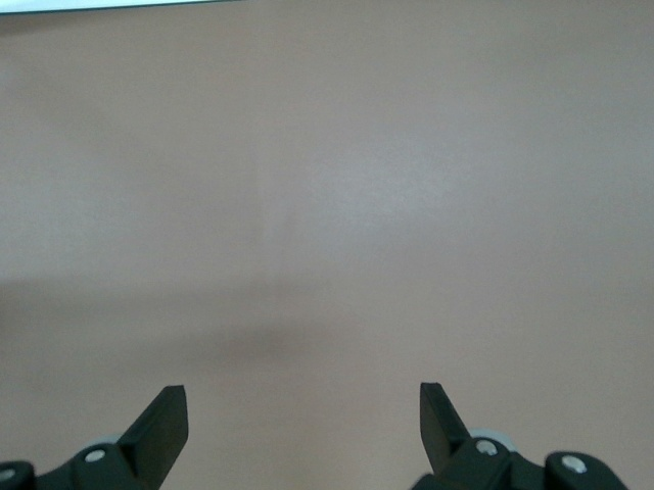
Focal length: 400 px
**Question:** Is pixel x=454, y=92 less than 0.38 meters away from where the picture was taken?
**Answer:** no

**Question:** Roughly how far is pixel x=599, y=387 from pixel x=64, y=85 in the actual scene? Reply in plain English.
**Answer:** The distance from pixel x=599, y=387 to pixel x=64, y=85 is 0.990 meters.

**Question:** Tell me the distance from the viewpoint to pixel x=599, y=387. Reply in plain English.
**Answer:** Looking through the camera, pixel x=599, y=387 is about 0.644 meters away.

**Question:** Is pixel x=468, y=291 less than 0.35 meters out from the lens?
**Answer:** no

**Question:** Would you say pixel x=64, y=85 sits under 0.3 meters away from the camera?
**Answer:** no

